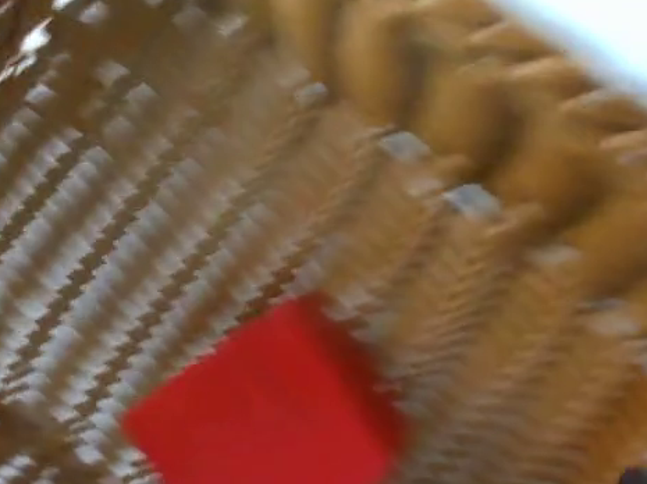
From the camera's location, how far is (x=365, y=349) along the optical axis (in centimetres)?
33.8

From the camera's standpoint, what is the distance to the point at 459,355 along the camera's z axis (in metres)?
0.33

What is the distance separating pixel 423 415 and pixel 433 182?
92mm

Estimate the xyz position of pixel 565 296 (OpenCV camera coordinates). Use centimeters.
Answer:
(9.3, 2.1, 32.2)

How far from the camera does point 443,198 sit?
13.08 inches

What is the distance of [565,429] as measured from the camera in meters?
0.32

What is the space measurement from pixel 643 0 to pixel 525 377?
15.8cm

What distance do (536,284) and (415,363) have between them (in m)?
0.06

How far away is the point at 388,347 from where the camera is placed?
33.7 centimetres

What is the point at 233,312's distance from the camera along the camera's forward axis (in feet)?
1.14

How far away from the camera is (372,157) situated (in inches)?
13.21

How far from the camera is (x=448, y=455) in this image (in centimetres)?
32.9

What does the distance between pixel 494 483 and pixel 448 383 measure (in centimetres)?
4.3

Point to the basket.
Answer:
(529, 123)

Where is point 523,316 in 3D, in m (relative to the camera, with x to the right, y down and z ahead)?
(0.078, 0.029, 0.326)
